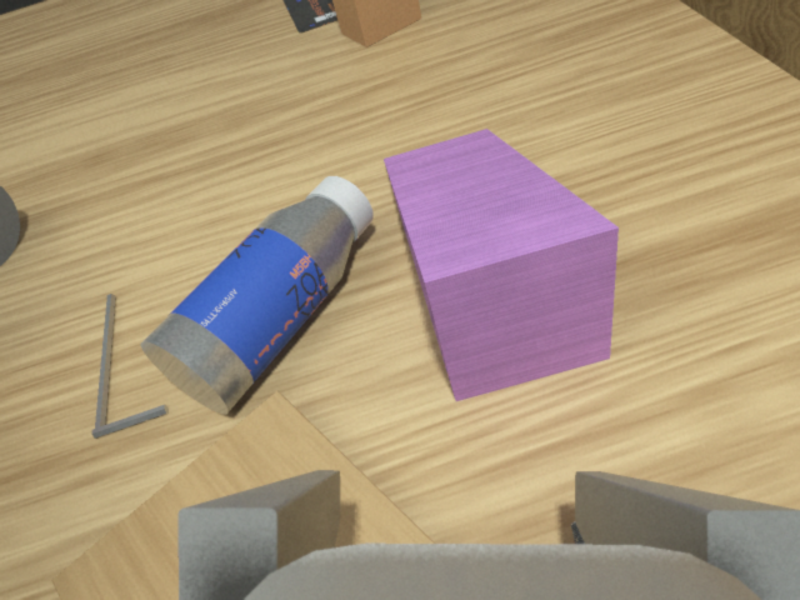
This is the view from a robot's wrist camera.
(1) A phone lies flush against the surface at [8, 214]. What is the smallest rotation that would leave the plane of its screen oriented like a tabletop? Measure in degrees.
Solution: 90°
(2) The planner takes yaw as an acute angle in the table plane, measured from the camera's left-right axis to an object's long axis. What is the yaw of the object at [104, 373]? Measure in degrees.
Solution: 75°
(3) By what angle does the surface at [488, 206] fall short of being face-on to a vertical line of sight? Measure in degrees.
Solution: 22°
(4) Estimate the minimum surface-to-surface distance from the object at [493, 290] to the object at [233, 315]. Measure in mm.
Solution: 12 mm
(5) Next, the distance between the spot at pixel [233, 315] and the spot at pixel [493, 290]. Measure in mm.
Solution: 102 mm
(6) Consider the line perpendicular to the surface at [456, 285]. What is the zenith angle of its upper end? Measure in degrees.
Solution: 90°
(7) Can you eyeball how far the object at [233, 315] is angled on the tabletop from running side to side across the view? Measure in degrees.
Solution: 57°
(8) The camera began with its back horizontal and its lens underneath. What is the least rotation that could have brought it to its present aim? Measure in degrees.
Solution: 43°
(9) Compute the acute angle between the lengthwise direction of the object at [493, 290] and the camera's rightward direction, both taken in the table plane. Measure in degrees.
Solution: 79°
